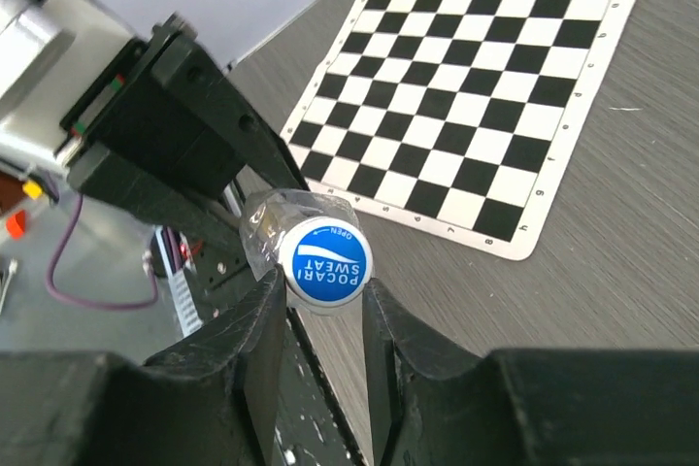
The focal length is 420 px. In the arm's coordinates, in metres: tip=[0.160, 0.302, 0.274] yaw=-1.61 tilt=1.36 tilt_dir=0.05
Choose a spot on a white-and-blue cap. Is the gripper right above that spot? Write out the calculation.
White-and-blue cap: pixel (325, 252)
Spot straight below the gripper: (323, 281)
Error right in the image: about 0.007 m
Error up in the image: about 0.004 m
Image right, in the arm's axes = (cos(yaw), sin(yaw)) = (cos(-1.61), sin(-1.61)) = (-0.039, -0.999)
Image up, in the arm's axes = (-sin(yaw), cos(yaw)) = (0.999, -0.039)
Move = error right * image right + error up * image up = 0.007 * (-0.039, -0.999) + 0.004 * (0.999, -0.039) = (0.004, -0.007) m
Target = tip + move = (0.160, 0.302) + (0.004, -0.007) = (0.164, 0.295) m
Distance to move = sqrt(0.004^2 + (-0.007)^2) = 0.008 m
Lined up (within 0.02 m)? 0.008 < 0.02, so yes
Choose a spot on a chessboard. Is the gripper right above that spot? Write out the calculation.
Chessboard: pixel (434, 123)
Spot straight below the gripper: (323, 281)
Error right in the image: about 0.019 m
Error up in the image: about 0.263 m
Image right, in the arm's axes = (cos(yaw), sin(yaw)) = (cos(-1.61), sin(-1.61)) = (-0.039, -0.999)
Image up, in the arm's axes = (-sin(yaw), cos(yaw)) = (0.999, -0.039)
Move = error right * image right + error up * image up = 0.019 * (-0.039, -0.999) + 0.263 * (0.999, -0.039) = (0.262, -0.029) m
Target = tip + move = (0.160, 0.302) + (0.262, -0.029) = (0.422, 0.273) m
Distance to move = sqrt(0.262^2 + (-0.029)^2) = 0.264 m
Lined up (within 0.02 m)? 0.264 >= 0.02, so no
